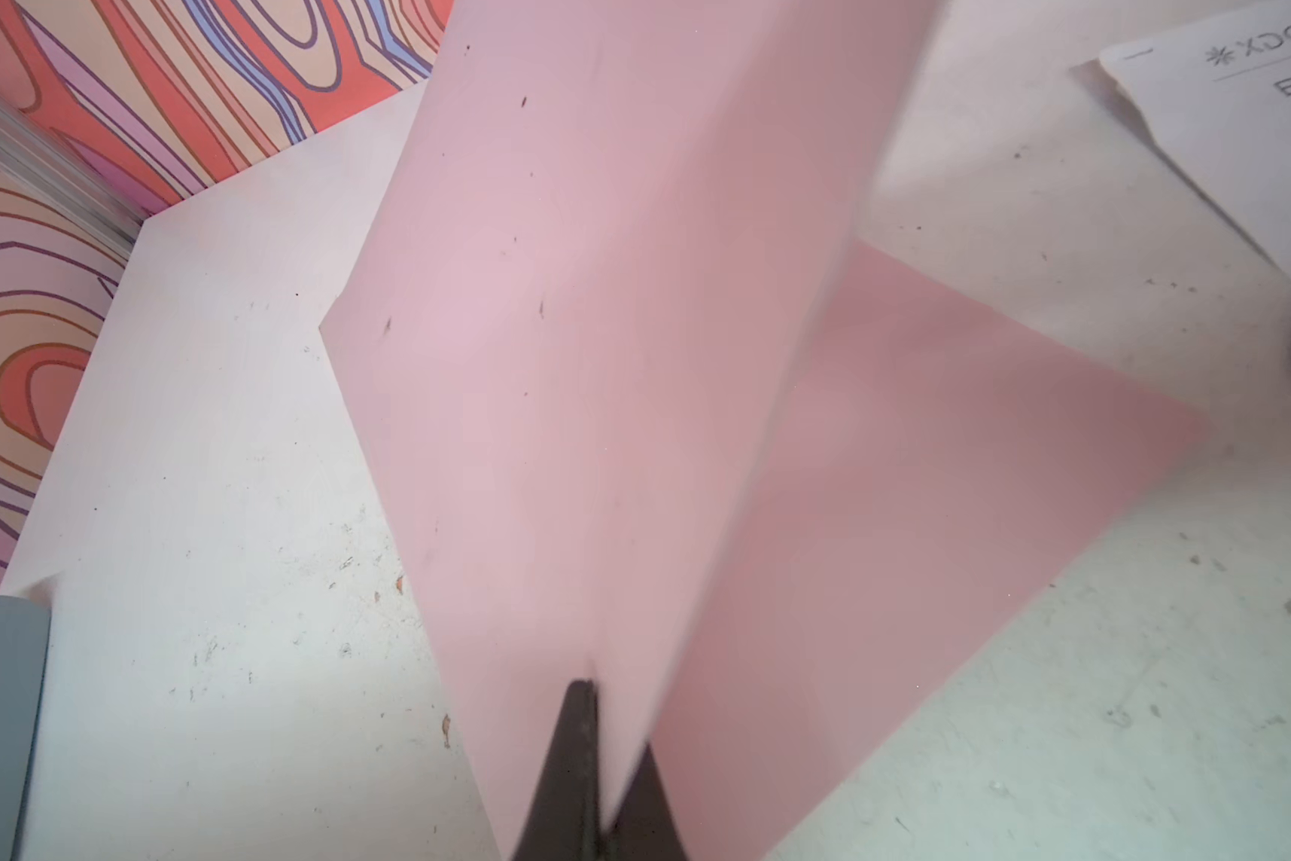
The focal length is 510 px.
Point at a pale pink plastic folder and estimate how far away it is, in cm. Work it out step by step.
Position in the image: (962, 450)
Endpoints: (772, 846), (1032, 332)
Size in pixels = sqrt((1032 - 772)^2 + (846 - 332)^2) = 576 px
Physical size ≈ 19.3 cm
Distance = focal length * physical size / size in pixels = 510 * 19.3 / 576 = 17.1 cm
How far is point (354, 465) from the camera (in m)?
0.27
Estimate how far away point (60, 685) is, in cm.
27.4
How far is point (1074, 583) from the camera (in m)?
0.16
